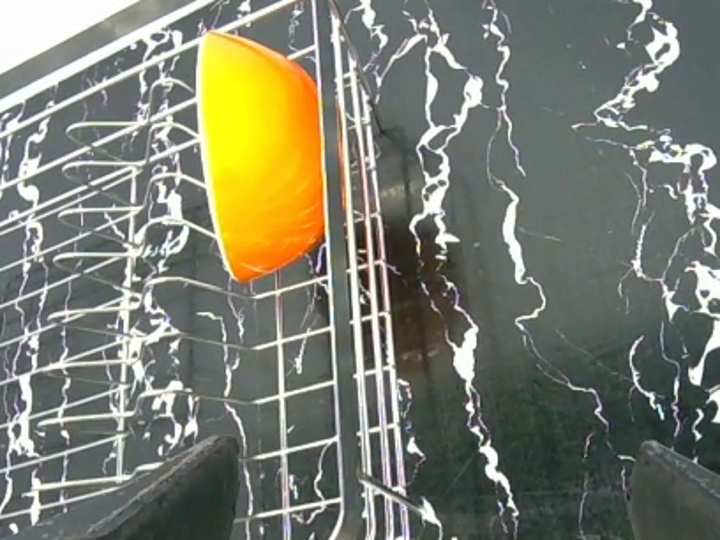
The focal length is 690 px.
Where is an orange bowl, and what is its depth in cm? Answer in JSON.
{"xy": [260, 113], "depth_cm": 29.1}
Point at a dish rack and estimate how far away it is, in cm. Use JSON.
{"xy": [87, 343], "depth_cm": 46.6}
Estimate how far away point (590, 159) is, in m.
0.36
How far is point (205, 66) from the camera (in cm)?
28.4
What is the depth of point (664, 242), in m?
0.33
